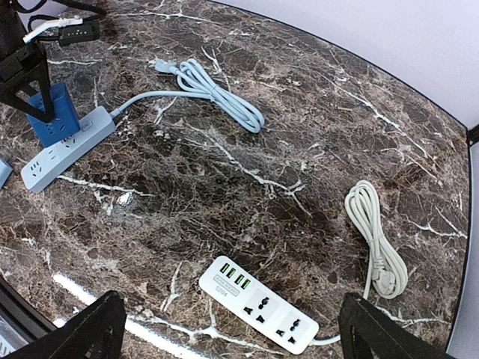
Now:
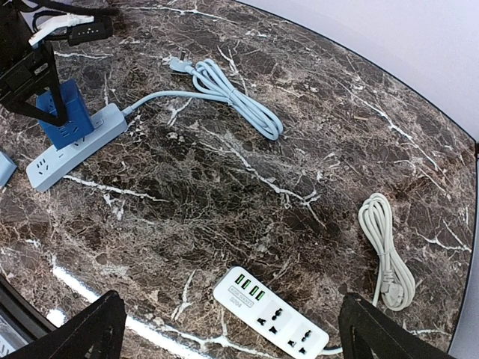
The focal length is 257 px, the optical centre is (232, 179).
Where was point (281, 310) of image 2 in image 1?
[267, 298]
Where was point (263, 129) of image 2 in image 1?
[245, 122]
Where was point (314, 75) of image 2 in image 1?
[297, 70]
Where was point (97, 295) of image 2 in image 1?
[89, 290]
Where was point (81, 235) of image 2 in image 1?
[73, 231]
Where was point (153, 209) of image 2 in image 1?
[141, 203]
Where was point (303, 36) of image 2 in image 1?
[286, 33]
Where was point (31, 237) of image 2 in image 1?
[26, 236]
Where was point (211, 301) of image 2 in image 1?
[199, 292]
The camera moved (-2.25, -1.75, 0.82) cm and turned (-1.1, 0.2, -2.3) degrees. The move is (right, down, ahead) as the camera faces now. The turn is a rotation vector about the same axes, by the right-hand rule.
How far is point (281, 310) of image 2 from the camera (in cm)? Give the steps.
Match in image 1: (267, 298)
Lens distortion: too large to triangulate
Estimated depth ≈ 27.3 cm
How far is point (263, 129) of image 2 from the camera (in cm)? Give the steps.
Match in image 1: (245, 122)
Lens distortion: small
With the camera's turn undone = (245, 122) rotated by (1.1, -0.2, 2.3) degrees = (247, 117)
Disparity in x = 247 − 263 = -16 px
Pixels from centre = 247 − 232 = 15 px
Depth = (focal length × move right − pixels from centre × move ahead) ÷ disparity = (257 × (-2.25) − 15 × 0.82) ÷ (-16) = (-578.25 − 12.3) ÷ (-16) = -590.55 ÷ (-16) = 36.9 cm
